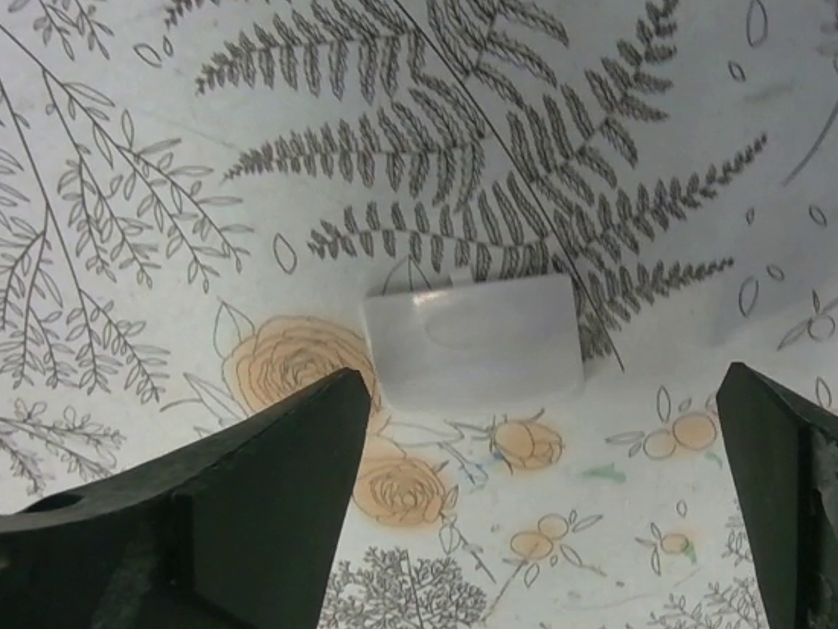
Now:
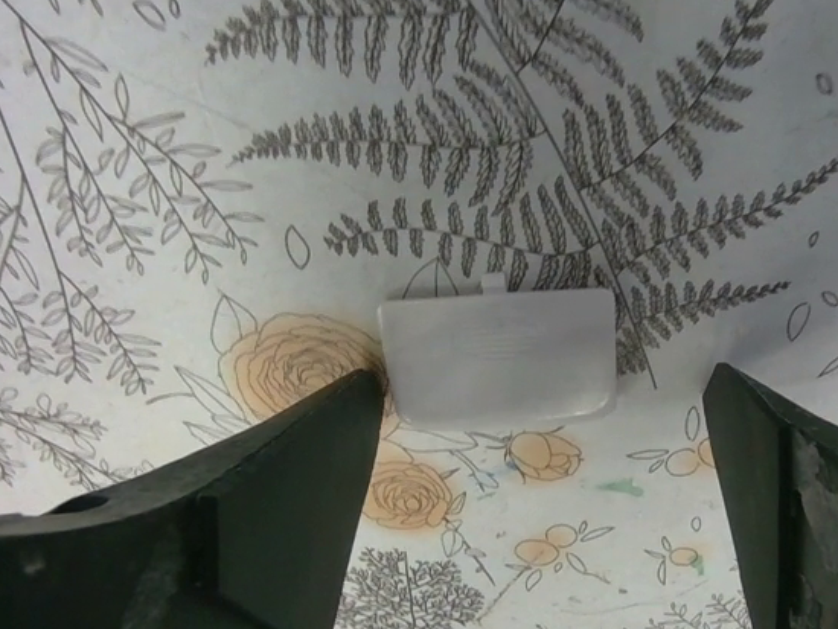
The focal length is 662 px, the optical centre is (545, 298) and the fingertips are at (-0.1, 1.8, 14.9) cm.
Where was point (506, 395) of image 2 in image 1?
[483, 384]
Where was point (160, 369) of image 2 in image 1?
[171, 376]
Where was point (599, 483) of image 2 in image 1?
[583, 470]
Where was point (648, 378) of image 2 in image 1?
[614, 361]
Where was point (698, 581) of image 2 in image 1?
[692, 569]
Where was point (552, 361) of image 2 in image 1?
[520, 348]
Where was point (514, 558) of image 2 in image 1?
[510, 552]
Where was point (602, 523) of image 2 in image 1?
[591, 511]
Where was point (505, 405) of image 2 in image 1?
[483, 395]
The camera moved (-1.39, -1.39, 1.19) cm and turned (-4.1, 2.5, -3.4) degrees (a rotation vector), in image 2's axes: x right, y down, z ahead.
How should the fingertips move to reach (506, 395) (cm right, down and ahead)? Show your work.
In image 1: (483, 384)
Lens distortion: small
Corrected for the turn = (483, 384) rotated by (4.1, -2.5, 3.4) degrees = (451, 332)
Disparity in y = 332 - 395 = -63 px
Pixels from centre = 332 - 298 = 34 px
Depth = (focal length × move down - pixels from centre × move ahead) / disparity = (662 × (-1.39) - 34 × 1.19) / (-63) = (-920.18 - 40.46) / (-63) = -960.64 / (-63) = 15.2 cm
Right of the camera = (x - centre x) × depth / focal length = (506 - 545) × 15.2 / 662 = -0.9 cm
Down from the camera = (y - centre y) × depth / focal length = (395 - 298) × 15.2 / 662 = 2.2 cm
From the fingertips = (right, down, depth) - fingertips = (-0.9, 2.2, 15.2) - (-0.1, 1.8, 14.9) = (-0.8, 0.4, 0.3) cm
Between the fingers? yes
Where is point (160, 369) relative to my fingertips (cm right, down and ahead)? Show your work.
In image 1: (171, 376)
Lens distortion: small
Corrected for the turn = (171, 376) rotated by (4.1, -2.5, 3.4) degrees = (131, 306)
Disparity in y = 306 - 369 = -63 px
Pixels from centre = 306 - 298 = 8 px
Depth = (focal length × move down - pixels from centre × move ahead) / disparity = (662 × (-1.39) - 8 × 1.19) / (-63) = (-920.18 - 9.52) / (-63) = -929.7 / (-63) = 14.8 cm
Right of the camera = (x - centre x) × depth / focal length = (160 - 545) × 14.8 / 662 = -8.6 cm
Down from the camera = (y - centre y) × depth / focal length = (369 - 298) × 14.8 / 662 = 1.6 cm
From the fingertips = (right, down, depth) - fingertips = (-8.6, 1.6, 14.8) - (-0.1, 1.8, 14.9) = (-8.5, -0.2, -0.1) cm
Between the fingers? no
